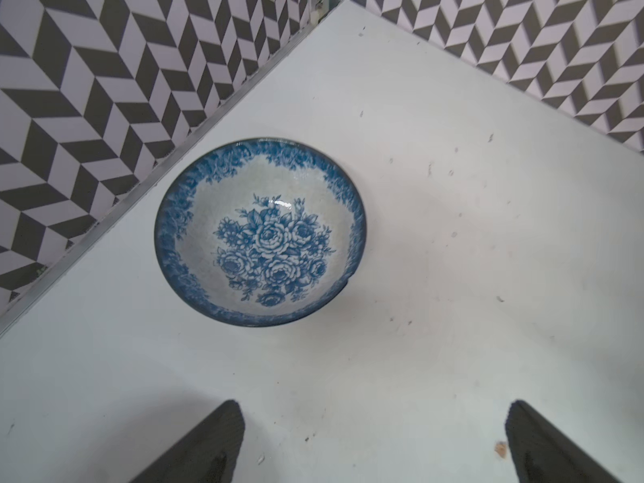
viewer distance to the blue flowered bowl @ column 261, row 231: 10.0 inches
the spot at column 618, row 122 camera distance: 13.6 inches
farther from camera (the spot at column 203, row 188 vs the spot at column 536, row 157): the spot at column 536, row 157
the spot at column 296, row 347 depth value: 8.9 inches
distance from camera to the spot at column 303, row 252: 9.8 inches
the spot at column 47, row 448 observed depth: 8.0 inches
